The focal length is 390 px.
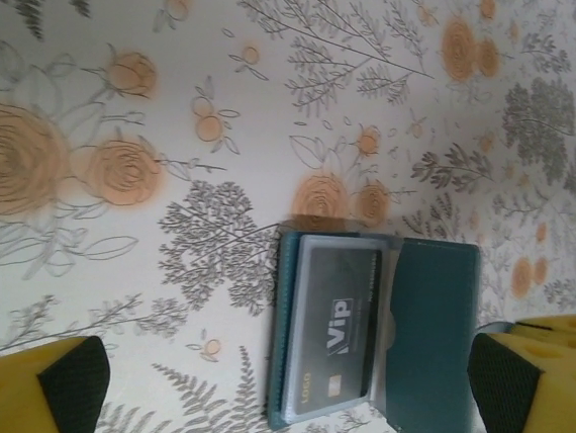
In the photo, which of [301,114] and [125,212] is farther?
[301,114]

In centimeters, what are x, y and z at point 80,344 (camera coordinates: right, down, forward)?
(-4.5, 2.7, 8.3)

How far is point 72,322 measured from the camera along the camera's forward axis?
5.92 inches

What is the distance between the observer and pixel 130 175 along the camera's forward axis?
15.9 centimetres

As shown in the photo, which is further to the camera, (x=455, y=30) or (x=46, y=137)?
(x=455, y=30)

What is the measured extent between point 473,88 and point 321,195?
0.567ft

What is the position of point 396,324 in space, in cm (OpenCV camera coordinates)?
(6.3, 6.2, 22.9)

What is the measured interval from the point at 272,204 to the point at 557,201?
35.5cm

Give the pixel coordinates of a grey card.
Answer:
[338, 341]

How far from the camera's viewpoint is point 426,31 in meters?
0.264

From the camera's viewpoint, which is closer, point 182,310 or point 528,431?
point 528,431

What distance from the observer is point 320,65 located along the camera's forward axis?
8.38 inches

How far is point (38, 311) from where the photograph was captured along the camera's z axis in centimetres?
14.3

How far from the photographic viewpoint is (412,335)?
21.7 cm

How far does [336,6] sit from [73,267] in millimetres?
187

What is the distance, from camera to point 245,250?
7.63 inches

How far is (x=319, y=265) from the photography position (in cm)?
20.8

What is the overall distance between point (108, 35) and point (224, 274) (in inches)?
4.43
